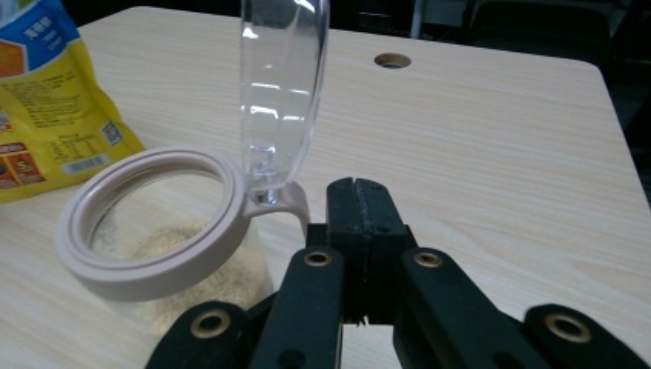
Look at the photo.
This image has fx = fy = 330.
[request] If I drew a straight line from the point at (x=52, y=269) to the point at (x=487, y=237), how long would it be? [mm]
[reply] The distance is about 308 millimeters.
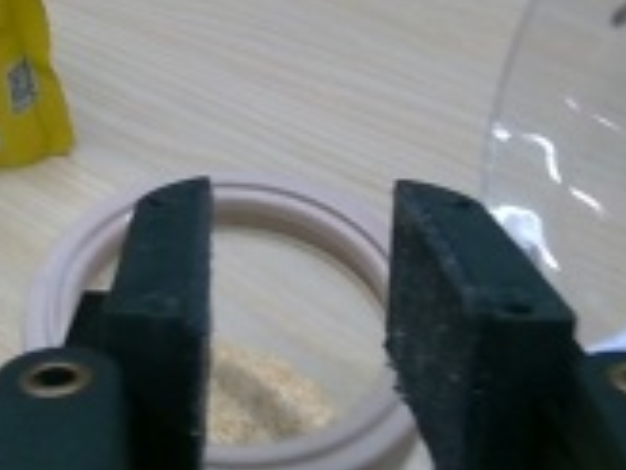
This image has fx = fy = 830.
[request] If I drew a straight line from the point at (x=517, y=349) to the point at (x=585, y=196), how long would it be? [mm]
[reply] The distance is about 88 millimeters.
